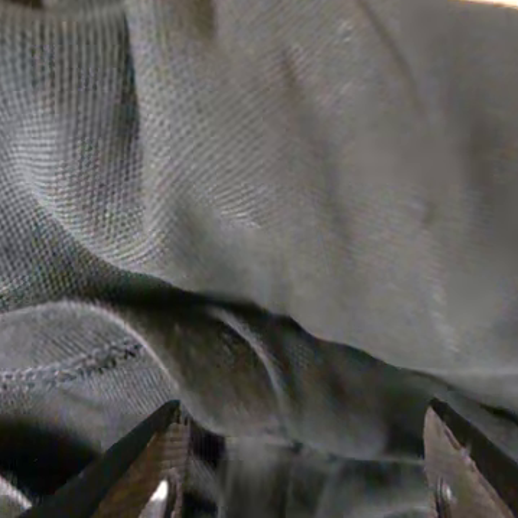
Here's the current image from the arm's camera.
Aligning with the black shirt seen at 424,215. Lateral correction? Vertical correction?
right 2.0 centimetres; up 4.5 centimetres
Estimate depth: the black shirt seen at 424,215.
7.7 centimetres
